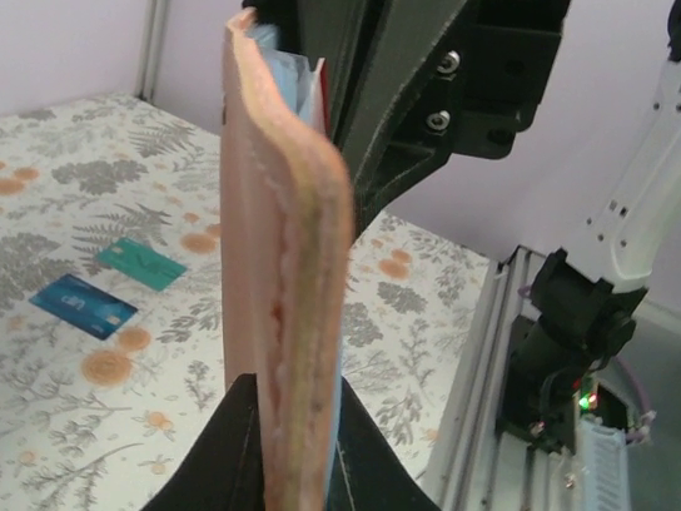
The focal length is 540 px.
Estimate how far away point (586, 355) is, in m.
0.510
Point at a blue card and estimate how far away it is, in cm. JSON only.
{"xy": [71, 298], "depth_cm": 50.8}
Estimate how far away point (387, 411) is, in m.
0.486
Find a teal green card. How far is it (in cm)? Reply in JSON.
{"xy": [127, 254], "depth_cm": 58.6}
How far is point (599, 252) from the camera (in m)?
0.468
